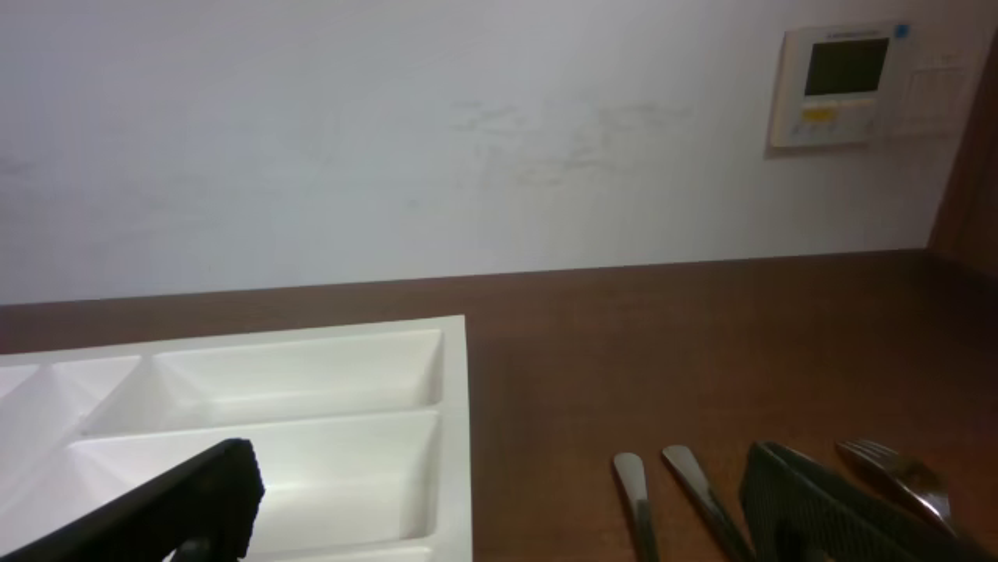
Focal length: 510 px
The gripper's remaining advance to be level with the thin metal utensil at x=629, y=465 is 0.187m.
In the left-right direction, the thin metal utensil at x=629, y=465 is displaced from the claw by 0.090m to the right.
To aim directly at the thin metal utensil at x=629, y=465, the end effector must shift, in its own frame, down.
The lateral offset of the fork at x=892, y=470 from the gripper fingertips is 0.248m to the right.
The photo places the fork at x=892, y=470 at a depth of 0.313m.
